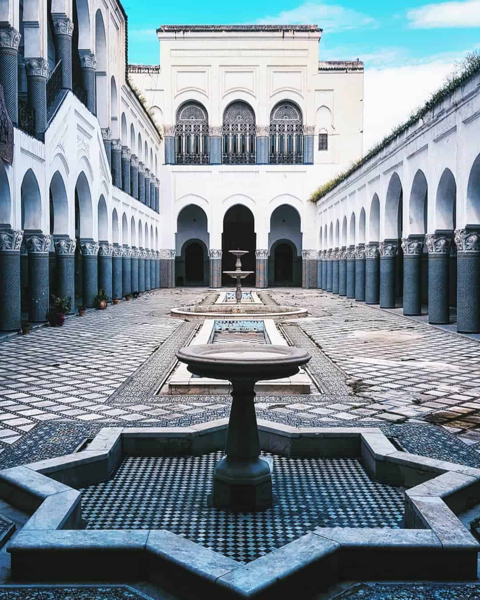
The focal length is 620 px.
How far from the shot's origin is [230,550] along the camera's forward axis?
3.05 metres

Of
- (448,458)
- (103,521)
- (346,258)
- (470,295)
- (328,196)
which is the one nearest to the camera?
(103,521)

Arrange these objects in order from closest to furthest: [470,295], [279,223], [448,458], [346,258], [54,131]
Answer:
1. [448,458]
2. [470,295]
3. [54,131]
4. [346,258]
5. [279,223]

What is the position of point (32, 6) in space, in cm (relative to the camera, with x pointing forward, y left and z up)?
(1195, 397, 564)

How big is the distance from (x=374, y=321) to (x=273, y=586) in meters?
11.4

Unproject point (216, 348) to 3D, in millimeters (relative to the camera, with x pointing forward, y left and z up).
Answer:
(4301, 164, -333)

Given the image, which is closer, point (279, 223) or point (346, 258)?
point (346, 258)

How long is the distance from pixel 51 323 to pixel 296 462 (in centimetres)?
885

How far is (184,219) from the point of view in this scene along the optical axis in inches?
1277

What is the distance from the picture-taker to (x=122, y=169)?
73.0ft

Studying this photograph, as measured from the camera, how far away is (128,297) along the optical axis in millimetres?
20672

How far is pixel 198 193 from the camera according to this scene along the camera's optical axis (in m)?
30.2

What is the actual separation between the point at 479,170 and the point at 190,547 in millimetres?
9359

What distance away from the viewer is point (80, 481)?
3.89 metres

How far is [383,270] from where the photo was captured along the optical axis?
16.6 metres

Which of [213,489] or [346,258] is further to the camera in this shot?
[346,258]

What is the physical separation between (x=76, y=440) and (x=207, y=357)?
1617 mm

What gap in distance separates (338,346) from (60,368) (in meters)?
4.26

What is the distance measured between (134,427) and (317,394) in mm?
2315

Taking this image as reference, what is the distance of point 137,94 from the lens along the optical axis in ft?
76.9

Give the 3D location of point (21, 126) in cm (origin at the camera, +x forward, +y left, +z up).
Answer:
(1130, 397, 314)

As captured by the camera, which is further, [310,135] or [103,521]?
[310,135]

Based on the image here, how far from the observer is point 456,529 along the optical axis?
2850mm
